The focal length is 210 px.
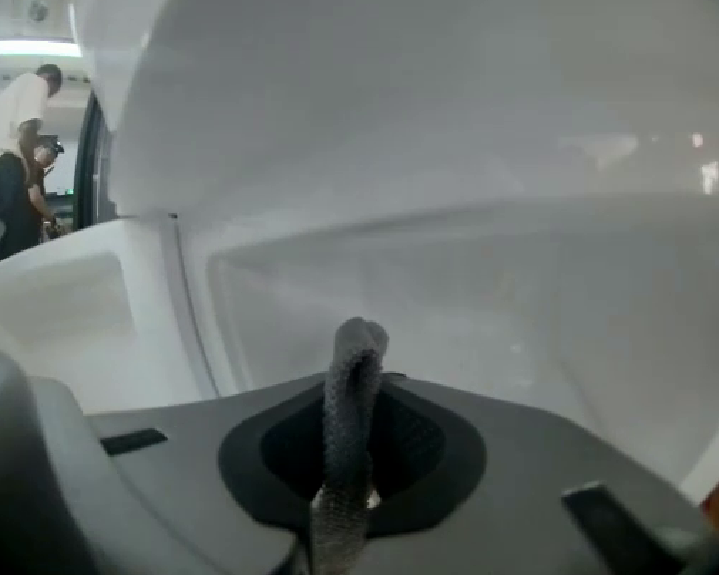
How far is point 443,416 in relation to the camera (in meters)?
0.066

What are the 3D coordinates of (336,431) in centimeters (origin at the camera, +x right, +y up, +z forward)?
(-1.0, -6.3, 8.5)

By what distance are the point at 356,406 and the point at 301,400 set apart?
1.03 inches

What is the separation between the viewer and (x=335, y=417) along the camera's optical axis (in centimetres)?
8.5

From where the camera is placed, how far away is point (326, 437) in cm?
8.5

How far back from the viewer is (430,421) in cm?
6.5

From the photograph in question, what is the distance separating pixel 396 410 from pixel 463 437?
0.030 m

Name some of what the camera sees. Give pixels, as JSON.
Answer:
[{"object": "grey cloth", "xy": [353, 376]}]

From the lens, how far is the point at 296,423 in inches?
2.73

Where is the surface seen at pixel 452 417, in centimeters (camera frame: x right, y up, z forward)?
(3.1, -4.4, 6.4)

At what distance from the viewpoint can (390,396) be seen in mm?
82

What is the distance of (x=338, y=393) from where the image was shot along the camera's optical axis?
0.085 meters

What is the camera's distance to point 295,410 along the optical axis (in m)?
0.070
